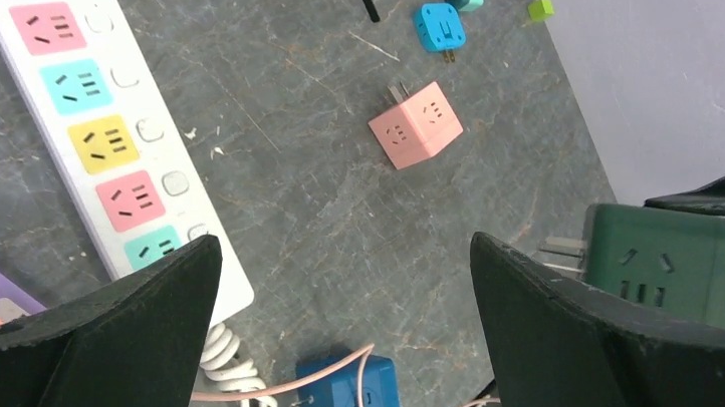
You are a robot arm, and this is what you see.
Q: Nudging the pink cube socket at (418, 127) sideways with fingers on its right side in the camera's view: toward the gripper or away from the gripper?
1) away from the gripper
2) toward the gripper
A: 2)
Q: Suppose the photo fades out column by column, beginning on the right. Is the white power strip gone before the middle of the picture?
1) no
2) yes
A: 1)
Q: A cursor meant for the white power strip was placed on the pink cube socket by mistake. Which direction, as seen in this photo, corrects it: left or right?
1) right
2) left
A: 2)
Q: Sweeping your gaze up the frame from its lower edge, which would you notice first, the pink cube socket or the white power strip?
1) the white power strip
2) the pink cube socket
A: 2)
